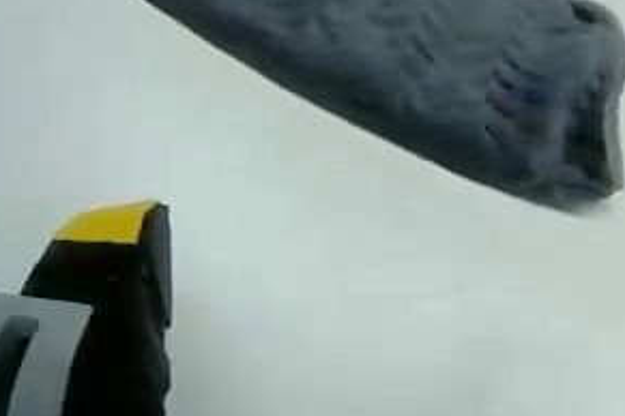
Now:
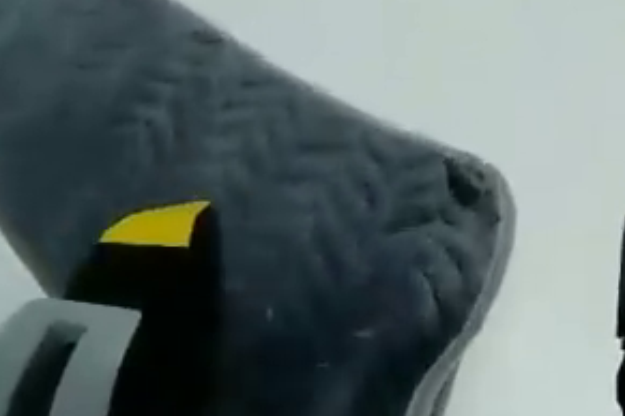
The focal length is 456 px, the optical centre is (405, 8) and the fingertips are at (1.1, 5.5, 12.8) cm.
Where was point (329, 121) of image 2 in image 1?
out of view
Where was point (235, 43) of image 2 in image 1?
out of view
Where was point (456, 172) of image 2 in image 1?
[577, 6]
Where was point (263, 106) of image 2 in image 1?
out of view
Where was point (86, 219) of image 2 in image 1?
[332, 27]
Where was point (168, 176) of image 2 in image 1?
out of view
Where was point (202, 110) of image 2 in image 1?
out of view
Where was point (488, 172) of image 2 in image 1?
[598, 6]
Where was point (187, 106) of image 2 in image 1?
out of view
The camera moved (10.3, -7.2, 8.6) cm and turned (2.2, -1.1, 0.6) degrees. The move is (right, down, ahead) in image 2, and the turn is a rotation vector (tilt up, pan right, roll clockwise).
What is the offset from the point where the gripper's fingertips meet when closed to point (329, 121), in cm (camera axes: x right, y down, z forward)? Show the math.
Match in image 1: out of view, so can't triangulate
Depth ≈ 22.9 cm
Right of the camera ≈ -3.9 cm
Down from the camera ≈ 5.9 cm
From the fingertips = (right, down, depth) − fingertips = (-3.9, 5.9, 22.9) − (1.1, 5.5, 12.8) = (-5.0, 0.4, 10.1) cm
Would the fingertips close on that exact spot? no
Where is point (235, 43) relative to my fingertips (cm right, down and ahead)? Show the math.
Match in image 1: out of view, so can't triangulate
Depth ≈ 25.7 cm
Right of the camera ≈ -10.1 cm
Down from the camera ≈ 2.1 cm
From the fingertips = (right, down, depth) − fingertips = (-10.1, 2.1, 25.7) − (1.1, 5.5, 12.8) = (-11.2, -3.4, 12.9) cm
Would the fingertips close on that exact spot? no
